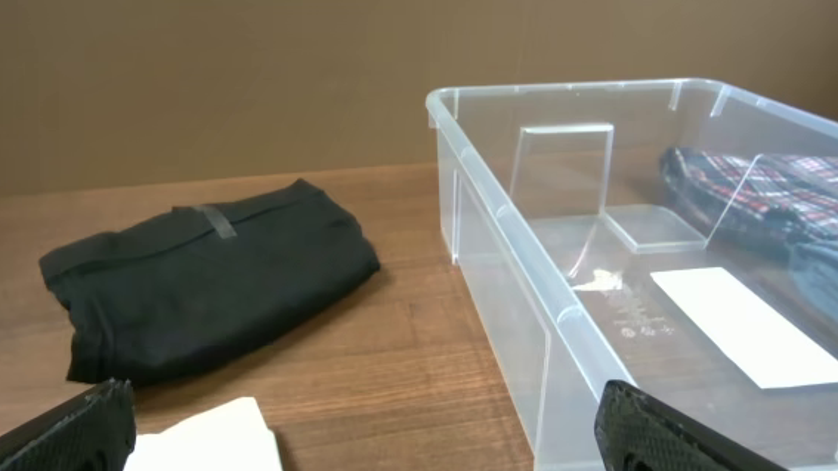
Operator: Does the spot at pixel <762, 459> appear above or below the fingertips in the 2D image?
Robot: below
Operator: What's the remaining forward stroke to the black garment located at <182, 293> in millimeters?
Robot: 220 millimeters
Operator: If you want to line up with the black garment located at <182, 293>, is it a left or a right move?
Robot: left
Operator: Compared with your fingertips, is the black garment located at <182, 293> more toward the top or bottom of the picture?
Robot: top
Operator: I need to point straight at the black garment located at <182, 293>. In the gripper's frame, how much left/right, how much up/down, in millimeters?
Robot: 135 millimeters left and 117 millimeters down
